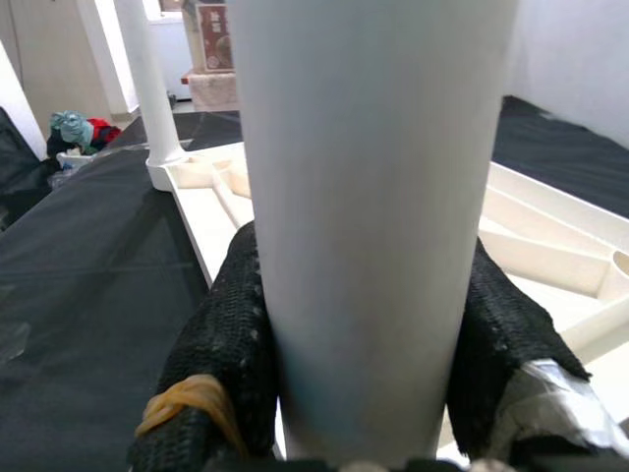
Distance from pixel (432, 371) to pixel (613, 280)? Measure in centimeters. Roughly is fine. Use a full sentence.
From pixel (613, 280) to pixel (432, 371) it is 29cm.
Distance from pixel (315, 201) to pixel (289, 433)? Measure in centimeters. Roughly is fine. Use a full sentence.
From pixel (289, 433) to pixel (315, 201) it is 5cm.
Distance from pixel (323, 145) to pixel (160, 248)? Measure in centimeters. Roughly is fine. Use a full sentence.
From pixel (160, 248) to pixel (323, 145) it is 37cm.
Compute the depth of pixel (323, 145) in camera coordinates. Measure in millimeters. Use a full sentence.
In this image, the depth of pixel (323, 145) is roughly 54mm.
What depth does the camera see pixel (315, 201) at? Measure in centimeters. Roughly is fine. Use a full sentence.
Measured from the camera, pixel (315, 201) is 5cm away.
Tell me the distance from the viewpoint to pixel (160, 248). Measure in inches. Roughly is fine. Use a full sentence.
The range from the camera to pixel (160, 248) is 15in.
